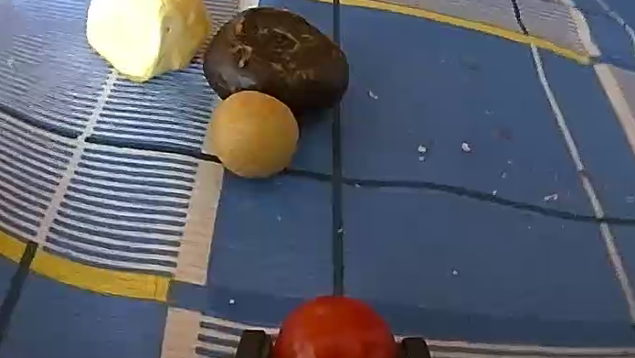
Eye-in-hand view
### Which side of the pale yellow fruit chunk, right or left in the image, would need padding to protect it from a sideways knock against the dark brown round fruit @ x=276, y=59?
right

### If a tool sweeps the small tan ball-shaped fruit @ x=255, y=135 rightward in the camera image, does the small tan ball-shaped fruit @ x=255, y=135 get closer to the pale yellow fruit chunk?
no

